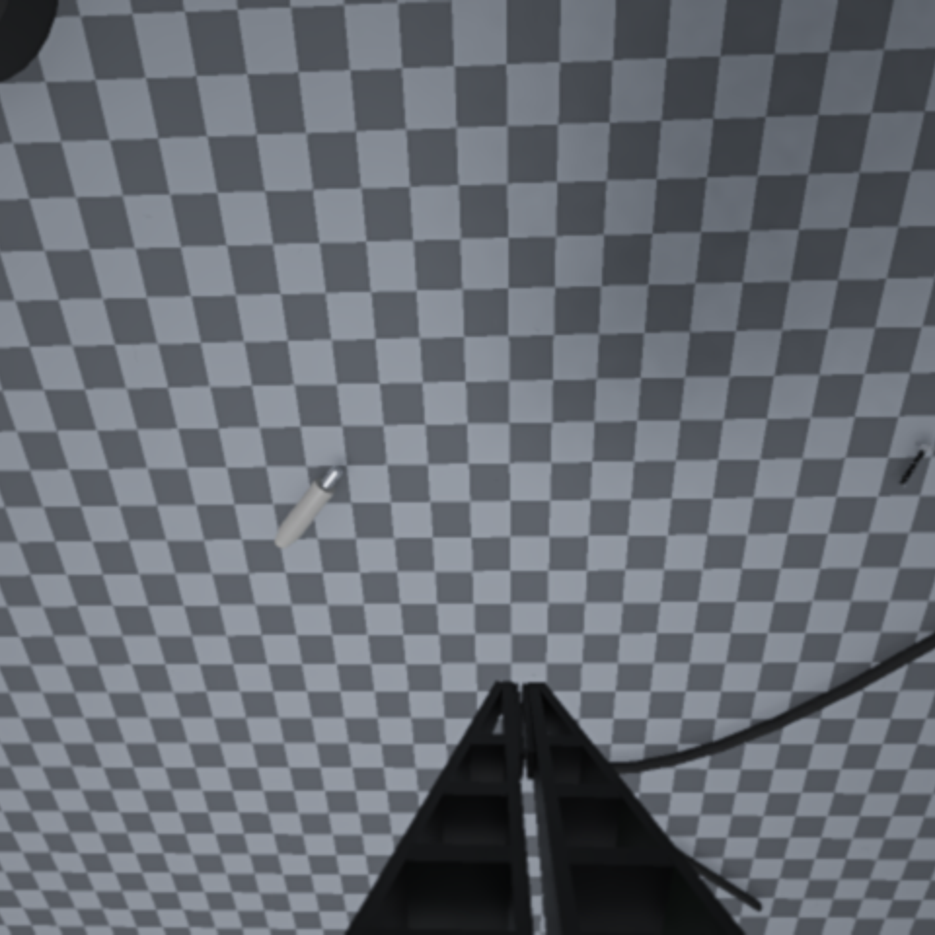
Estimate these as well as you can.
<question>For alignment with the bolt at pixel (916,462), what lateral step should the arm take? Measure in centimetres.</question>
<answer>right: 18.2</answer>
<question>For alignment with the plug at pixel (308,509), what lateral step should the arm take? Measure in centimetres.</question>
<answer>left: 9.0</answer>
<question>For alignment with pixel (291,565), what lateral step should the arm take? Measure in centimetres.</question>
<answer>left: 10.6</answer>
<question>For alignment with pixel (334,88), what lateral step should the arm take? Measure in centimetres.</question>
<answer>left: 6.4</answer>
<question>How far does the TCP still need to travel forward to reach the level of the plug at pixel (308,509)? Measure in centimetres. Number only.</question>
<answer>11.2</answer>
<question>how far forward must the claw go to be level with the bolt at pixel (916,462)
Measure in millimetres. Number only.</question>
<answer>112</answer>
